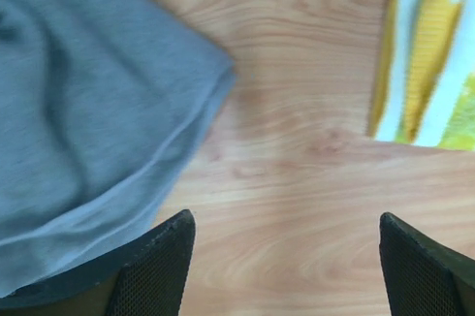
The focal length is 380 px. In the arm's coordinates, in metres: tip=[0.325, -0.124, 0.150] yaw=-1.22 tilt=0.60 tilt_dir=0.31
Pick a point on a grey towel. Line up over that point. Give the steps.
Grey towel: at (98, 93)
Going straight down, the gripper lands at: (282, 149)
Gap right in the image ~ -0.113 m
Gap up in the image ~ 0.043 m
Image right, in the arm's axes = (cos(yaw), sin(yaw)) = (cos(-1.22), sin(-1.22)) = (0.344, -0.939)
Image up, in the arm's axes = (-sin(yaw), cos(yaw)) = (0.939, 0.344)
Move = gap right * image right + gap up * image up = -0.113 * (0.344, -0.939) + 0.043 * (0.939, 0.344) = (0.002, 0.121) m
Target = tip + move = (0.325, -0.124) + (0.002, 0.121) = (0.327, -0.003) m
Length of the move = sqrt(0.002**2 + 0.121**2) = 0.121 m
Lined up before the move (within 0.02 m)? 0.121 >= 0.02, so no
